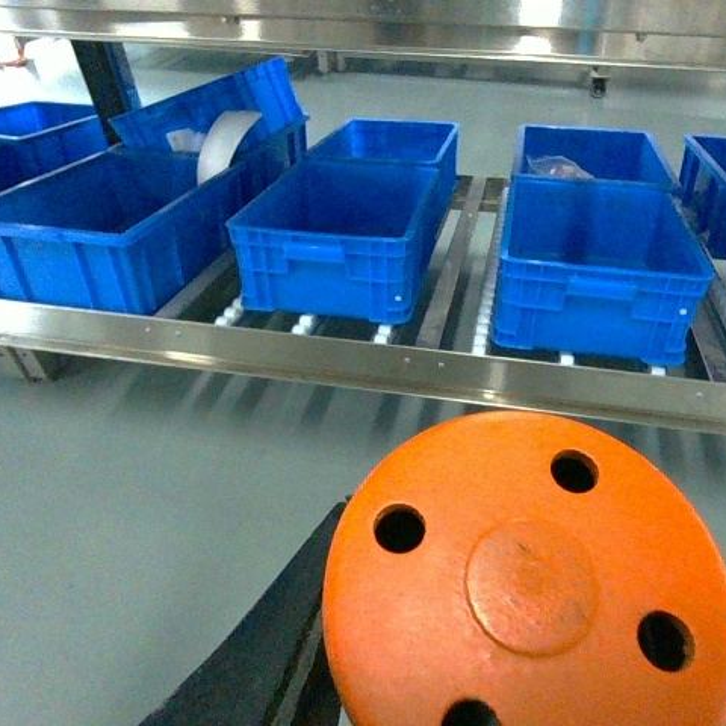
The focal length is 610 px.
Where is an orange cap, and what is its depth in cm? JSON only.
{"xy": [521, 575], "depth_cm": 6.6}
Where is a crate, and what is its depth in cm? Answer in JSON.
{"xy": [636, 288], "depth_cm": 90.9}
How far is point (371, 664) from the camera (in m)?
0.066
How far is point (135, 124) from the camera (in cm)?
139.7
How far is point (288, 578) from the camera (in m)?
0.073
